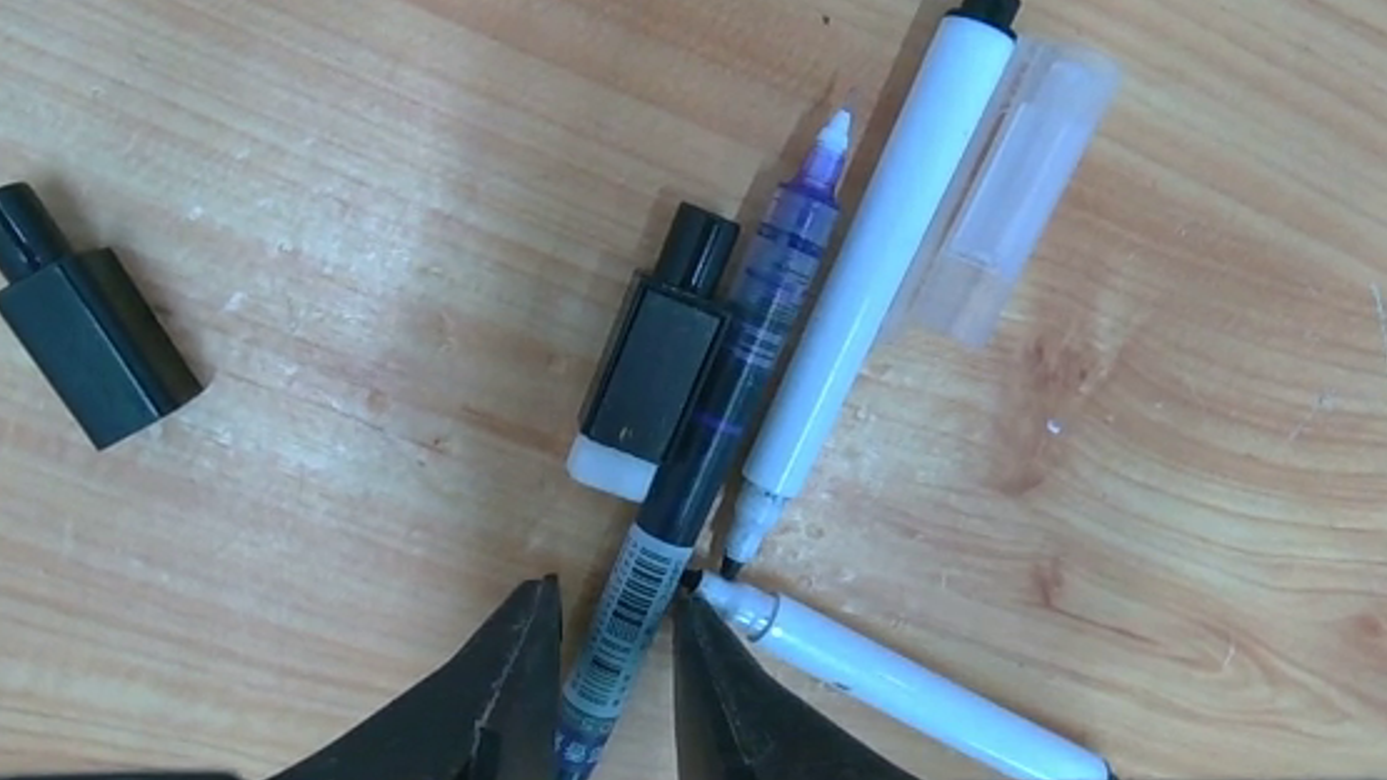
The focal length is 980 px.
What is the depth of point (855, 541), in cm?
15.3
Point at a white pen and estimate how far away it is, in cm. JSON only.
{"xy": [878, 253], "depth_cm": 13.1}
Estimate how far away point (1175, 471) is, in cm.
15.3
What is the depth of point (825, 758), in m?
0.084
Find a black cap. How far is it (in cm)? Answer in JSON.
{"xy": [81, 338], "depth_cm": 12.3}
